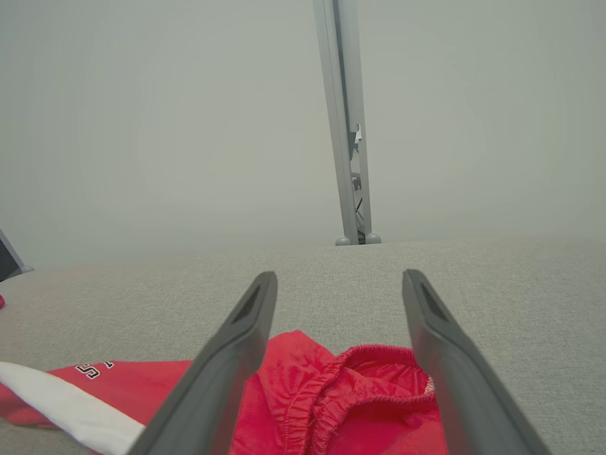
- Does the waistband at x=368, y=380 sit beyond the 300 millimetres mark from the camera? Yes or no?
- No.
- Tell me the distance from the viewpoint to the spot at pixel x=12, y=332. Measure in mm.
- 408 millimetres.
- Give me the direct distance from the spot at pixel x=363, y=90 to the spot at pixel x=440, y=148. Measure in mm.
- 202 millimetres.
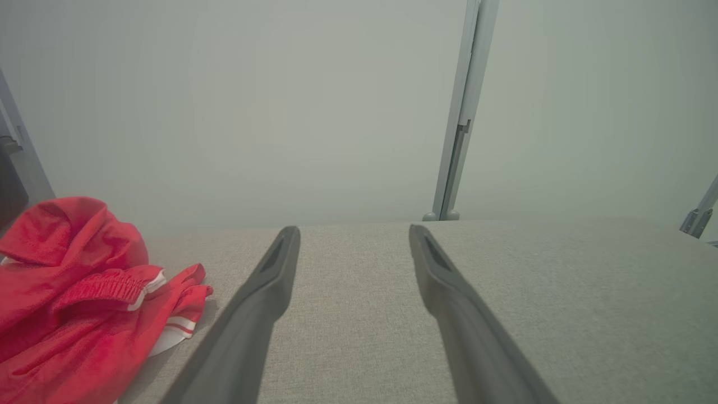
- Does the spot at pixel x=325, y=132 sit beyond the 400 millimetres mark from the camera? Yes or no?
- Yes.
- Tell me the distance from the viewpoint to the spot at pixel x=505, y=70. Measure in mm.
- 656 millimetres.
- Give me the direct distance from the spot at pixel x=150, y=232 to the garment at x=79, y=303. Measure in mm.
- 599 millimetres.
